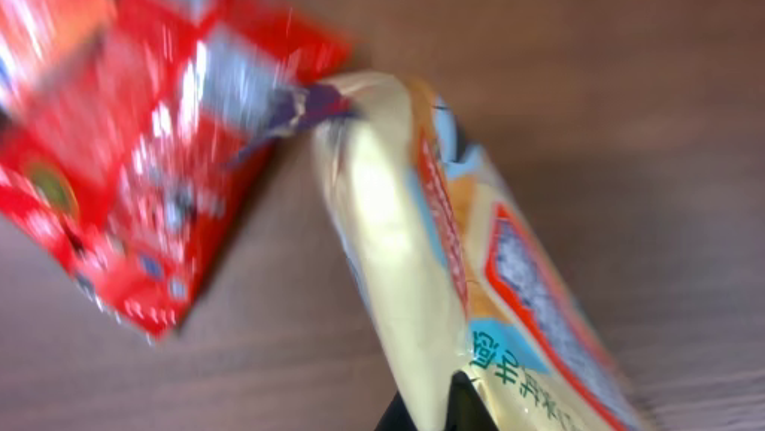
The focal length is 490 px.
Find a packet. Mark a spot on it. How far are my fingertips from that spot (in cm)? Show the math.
Where the fingertips would meet: at (435, 392), depth ≈ 9.5 cm
Packet: at (115, 178), depth ≈ 21.2 cm
Forward = object depth - fingertip depth = 21.2 - 9.5 = 11.7 cm
Right of the fingertips ≈ -14.2 cm
Down from the fingertips ≈ -5.1 cm
Distance = √(forward² + right² + down²) = √(11.7² + (-14.2)² + (-5.1)²) = 19.1 cm
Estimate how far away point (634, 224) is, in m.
0.24
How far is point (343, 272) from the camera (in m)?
0.24
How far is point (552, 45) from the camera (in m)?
0.24
